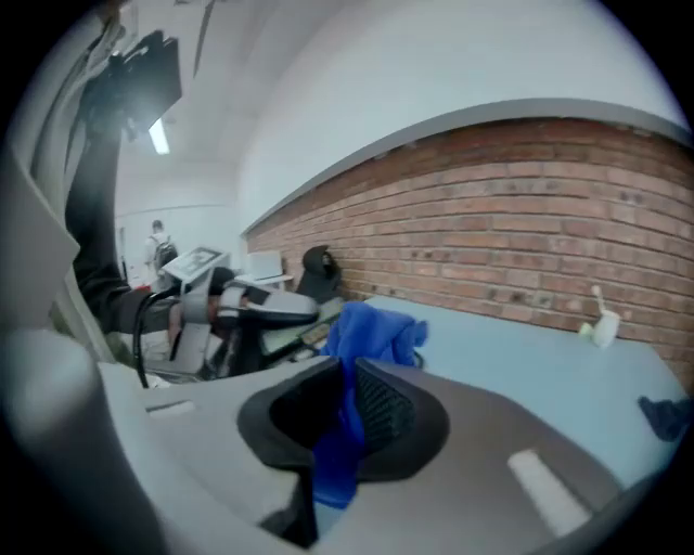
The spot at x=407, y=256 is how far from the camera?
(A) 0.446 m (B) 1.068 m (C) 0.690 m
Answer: C
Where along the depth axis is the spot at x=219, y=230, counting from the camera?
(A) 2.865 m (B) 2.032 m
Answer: A
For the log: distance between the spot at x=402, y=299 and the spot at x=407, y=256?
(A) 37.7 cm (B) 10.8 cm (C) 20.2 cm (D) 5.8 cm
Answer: C
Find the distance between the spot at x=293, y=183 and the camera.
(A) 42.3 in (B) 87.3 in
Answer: A
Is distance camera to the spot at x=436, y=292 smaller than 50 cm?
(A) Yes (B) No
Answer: B
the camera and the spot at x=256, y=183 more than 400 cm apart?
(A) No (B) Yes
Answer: A
